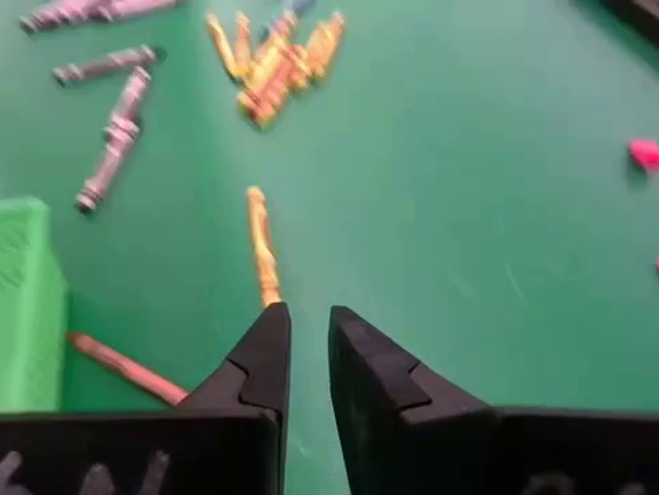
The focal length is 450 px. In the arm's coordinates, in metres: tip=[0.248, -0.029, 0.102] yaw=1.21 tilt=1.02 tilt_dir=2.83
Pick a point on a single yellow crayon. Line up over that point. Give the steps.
Single yellow crayon: at (261, 248)
Going straight down, the gripper lands at: (312, 450)
Gap right in the image: about -0.024 m
Gap up in the image: about 0.106 m
Image right, in the arm's axes = (cos(yaw), sin(yaw)) = (cos(1.21), sin(1.21)) = (0.353, 0.936)
Image up, in the arm's axes = (-sin(yaw), cos(yaw)) = (-0.936, 0.353)
Move = gap right * image right + gap up * image up = -0.024 * (0.353, 0.936) + 0.106 * (-0.936, 0.353) = (-0.108, 0.015) m
Goal = tip + move = (0.248, -0.029) + (-0.108, 0.015) = (0.140, -0.014) m
Distance to move = sqrt((-0.108)^2 + 0.015^2) = 0.109 m
Lined up before moving (within 0.02 m)? 0.109 >= 0.02, so no
